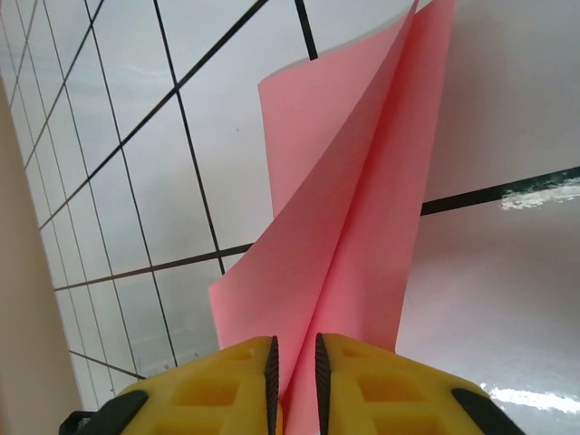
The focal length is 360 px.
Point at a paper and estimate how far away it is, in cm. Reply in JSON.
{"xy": [343, 248], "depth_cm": 12.8}
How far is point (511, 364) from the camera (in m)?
0.105
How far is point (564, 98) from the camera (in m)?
0.086
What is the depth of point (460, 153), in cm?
10.5
